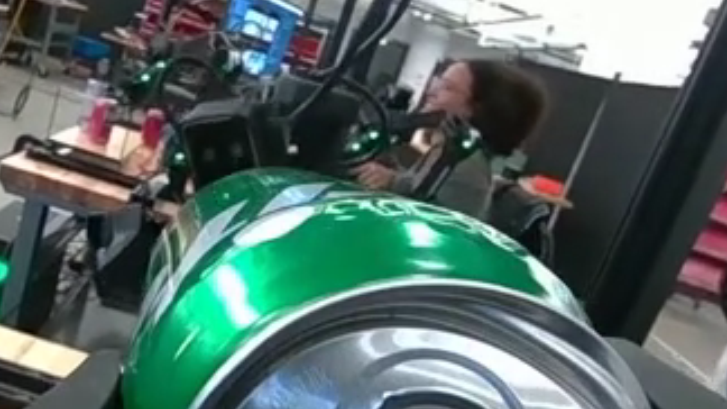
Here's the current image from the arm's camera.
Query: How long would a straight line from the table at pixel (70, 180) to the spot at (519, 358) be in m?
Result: 1.86 meters
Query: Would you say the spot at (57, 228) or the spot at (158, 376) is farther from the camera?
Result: the spot at (57, 228)
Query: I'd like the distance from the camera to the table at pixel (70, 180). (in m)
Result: 1.77 meters
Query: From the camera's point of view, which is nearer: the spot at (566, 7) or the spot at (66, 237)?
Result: the spot at (66, 237)
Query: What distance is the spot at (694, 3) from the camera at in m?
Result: 4.79 meters
